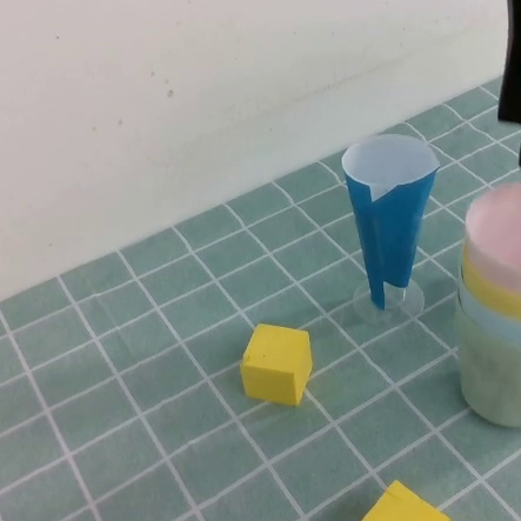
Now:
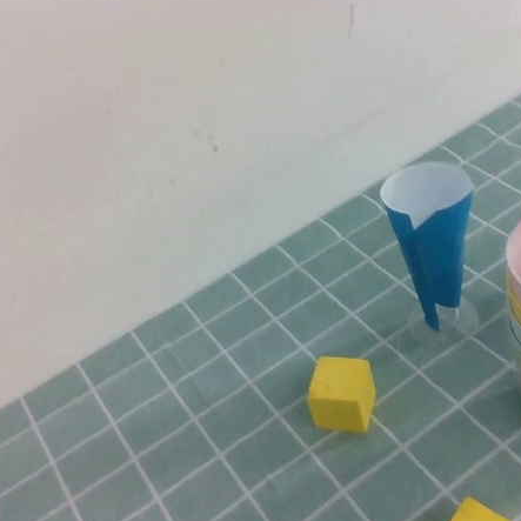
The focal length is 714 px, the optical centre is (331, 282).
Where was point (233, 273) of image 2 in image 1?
[175, 227]
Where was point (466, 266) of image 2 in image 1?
[418, 247]
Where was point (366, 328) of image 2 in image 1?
[309, 299]
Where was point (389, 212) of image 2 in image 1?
[349, 181]
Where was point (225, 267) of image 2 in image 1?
[167, 220]
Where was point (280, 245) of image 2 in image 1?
[229, 204]
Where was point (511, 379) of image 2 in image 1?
[450, 364]
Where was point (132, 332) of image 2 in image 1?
[59, 277]
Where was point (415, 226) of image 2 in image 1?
[374, 199]
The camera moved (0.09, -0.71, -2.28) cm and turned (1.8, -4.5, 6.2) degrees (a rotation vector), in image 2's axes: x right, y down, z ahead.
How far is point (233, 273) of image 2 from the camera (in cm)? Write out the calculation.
Match in image 1: (175, 227)
Lens distortion: small
Corrected for the turn = (175, 227) rotated by (-1.8, 4.5, -6.2) degrees = (229, 264)
Parallax in y = 264 - 273 = -9 px, too small to triangulate
Depth by eye ≈ 64.7 cm
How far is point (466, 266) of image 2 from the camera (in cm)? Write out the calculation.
Match in image 1: (418, 247)
Lens distortion: small
Corrected for the turn = (418, 247) rotated by (-1.8, 4.5, -6.2) degrees = (472, 257)
Parallax in y = 257 - 266 = -9 px, too small to triangulate
Depth by eye ≈ 59.5 cm
